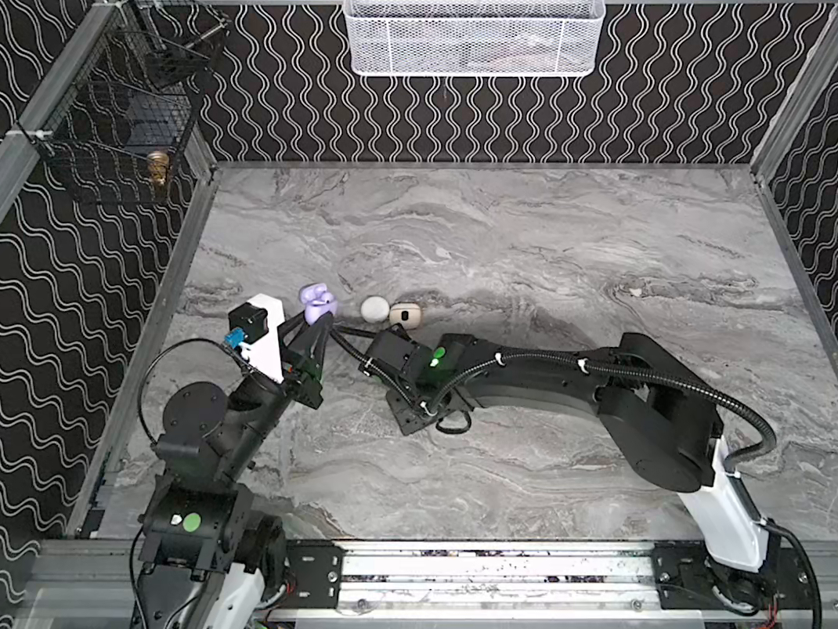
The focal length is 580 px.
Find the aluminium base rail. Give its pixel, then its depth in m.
(70, 576), 0.777 m
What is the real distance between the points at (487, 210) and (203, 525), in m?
0.755
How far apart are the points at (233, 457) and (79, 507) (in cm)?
47.9
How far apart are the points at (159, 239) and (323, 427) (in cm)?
49.5
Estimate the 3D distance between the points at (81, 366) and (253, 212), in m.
0.403
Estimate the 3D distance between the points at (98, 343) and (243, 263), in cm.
26.2
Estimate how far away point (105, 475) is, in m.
0.872
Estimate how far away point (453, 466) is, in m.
0.853
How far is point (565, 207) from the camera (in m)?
1.161
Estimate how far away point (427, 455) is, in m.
0.862
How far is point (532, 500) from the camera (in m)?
0.827
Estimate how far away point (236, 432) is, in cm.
56.1
